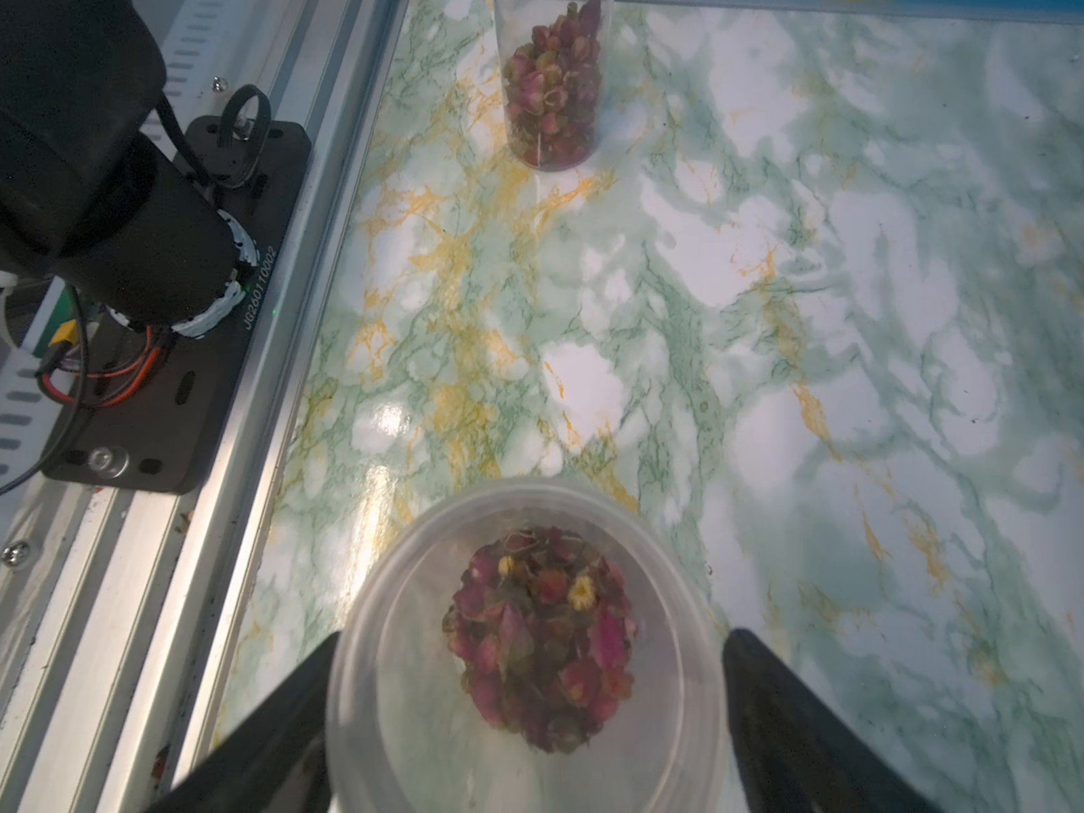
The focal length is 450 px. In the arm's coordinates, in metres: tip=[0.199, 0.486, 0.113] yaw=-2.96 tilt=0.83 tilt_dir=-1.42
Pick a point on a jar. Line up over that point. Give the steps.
Jar: at (549, 32)
Spot straight below the gripper: (520, 618)
Error right in the picture ≈ 0.008 m
Error up in the picture ≈ 0.231 m
Picture right, in the arm's axes = (cos(yaw), sin(yaw)) = (cos(-2.96), sin(-2.96)) = (-0.984, -0.181)
Picture up, in the arm's axes = (-sin(yaw), cos(yaw)) = (0.181, -0.984)
Move = error right · picture right + error up · picture up = 0.008 · (-0.984, -0.181) + 0.231 · (0.181, -0.984) = (0.034, -0.229) m
New position = tip + move = (0.199, 0.486) + (0.034, -0.229) = (0.233, 0.257) m
Length of the move = √(0.034² + (-0.229)²) = 0.232 m
Lined up before moving (within 0.02 m)? 0.232 ≥ 0.02, so no
